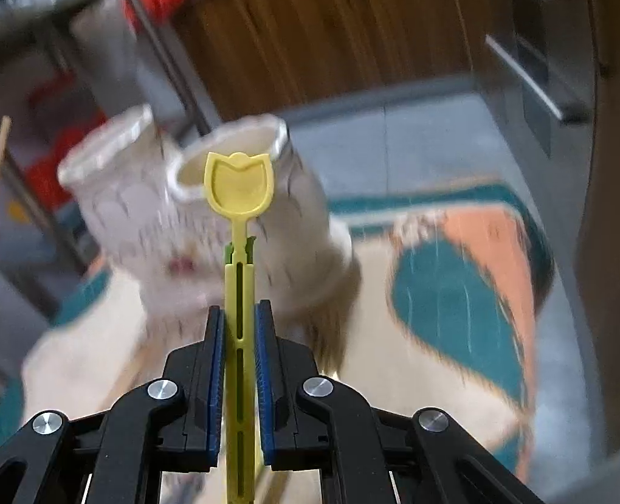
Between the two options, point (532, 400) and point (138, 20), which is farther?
point (138, 20)

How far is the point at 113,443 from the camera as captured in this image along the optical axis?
5.8 cm

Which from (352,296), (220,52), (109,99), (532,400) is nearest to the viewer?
(532,400)

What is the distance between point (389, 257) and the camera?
27.3cm

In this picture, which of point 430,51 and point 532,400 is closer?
point 532,400

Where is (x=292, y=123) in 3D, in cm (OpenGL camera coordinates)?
(-7.2, 59.4, -166.7)

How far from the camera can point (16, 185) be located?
43.6 centimetres

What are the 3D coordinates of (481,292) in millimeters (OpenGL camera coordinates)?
(111, -27, -223)

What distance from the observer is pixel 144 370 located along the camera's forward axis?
261 mm

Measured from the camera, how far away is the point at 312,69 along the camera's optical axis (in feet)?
4.796

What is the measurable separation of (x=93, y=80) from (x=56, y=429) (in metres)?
1.210

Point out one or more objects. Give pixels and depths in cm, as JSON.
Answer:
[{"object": "yellow tulip-shaped spoon", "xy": [238, 187], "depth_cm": 12.6}]

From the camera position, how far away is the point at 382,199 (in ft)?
1.040

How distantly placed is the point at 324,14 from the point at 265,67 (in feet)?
1.173

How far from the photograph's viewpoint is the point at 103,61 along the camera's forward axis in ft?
2.864

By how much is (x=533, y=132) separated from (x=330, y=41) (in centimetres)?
93.9

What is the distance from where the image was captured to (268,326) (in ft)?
0.345

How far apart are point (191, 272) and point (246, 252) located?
0.446ft
